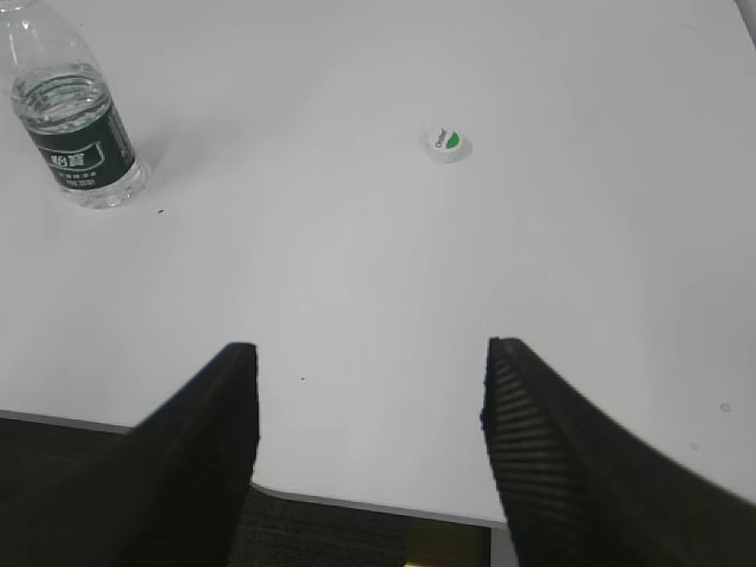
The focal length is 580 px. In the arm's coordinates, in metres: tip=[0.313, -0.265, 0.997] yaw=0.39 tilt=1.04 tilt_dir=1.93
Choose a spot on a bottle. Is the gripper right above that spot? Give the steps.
Bottle: pixel (64, 106)
Spot straight below the gripper: (344, 562)
Gap right in the image ≈ -0.182 m
Gap up in the image ≈ 0.244 m
Image right, in the arm's axes = (cos(yaw), sin(yaw)) = (cos(0.39), sin(0.39)) = (0.925, 0.380)
Image up, in the arm's axes = (-sin(yaw), cos(yaw)) = (-0.380, 0.925)
Move = gap right × image right + gap up × image up = -0.182 × (0.925, 0.380) + 0.244 × (-0.380, 0.925) = (-0.261, 0.157) m
Goal = tip + move = (0.313, -0.265) + (-0.261, 0.157) = (0.052, -0.108) m
Length of the move = √((-0.261)² + 0.157²) = 0.305 m
Lined up (within 0.02 m)? 0.305 ≥ 0.02, so no
